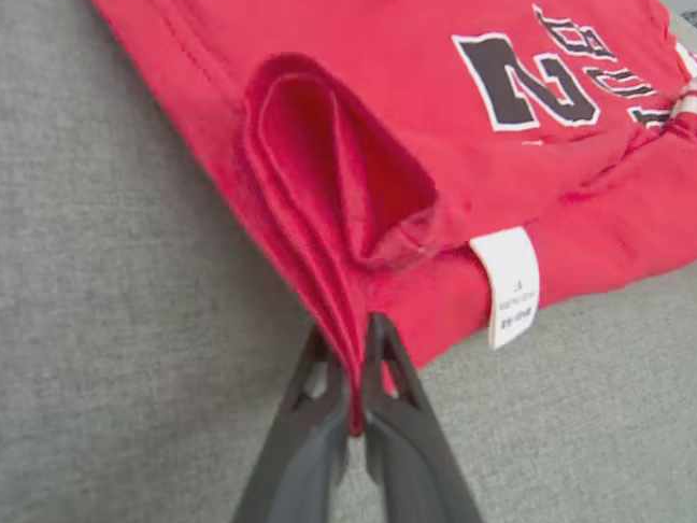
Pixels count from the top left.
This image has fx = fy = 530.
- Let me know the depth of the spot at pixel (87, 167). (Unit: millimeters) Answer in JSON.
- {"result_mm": 114}
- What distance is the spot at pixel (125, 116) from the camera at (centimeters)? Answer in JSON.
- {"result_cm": 12.2}
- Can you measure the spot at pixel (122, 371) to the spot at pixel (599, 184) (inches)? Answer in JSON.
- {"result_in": 7.6}
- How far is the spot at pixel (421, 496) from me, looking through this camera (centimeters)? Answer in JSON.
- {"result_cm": 6.4}
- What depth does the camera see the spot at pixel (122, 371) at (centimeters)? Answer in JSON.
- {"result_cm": 10.6}
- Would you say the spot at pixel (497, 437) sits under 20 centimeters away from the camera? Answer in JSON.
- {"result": true}
